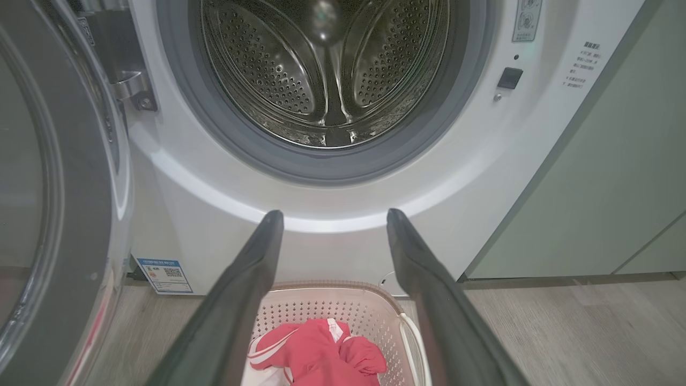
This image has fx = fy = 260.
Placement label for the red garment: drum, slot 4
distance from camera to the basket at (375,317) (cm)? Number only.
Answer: 46.8
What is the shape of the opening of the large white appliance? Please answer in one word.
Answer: Round
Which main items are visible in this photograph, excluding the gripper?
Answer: Washing machine, laundry basket, clothing, cabinet
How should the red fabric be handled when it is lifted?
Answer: Grasp a raised fold of the fabric gently and lift it straight up so that it does not snag on the container's rim.
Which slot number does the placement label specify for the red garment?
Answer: Slot 4
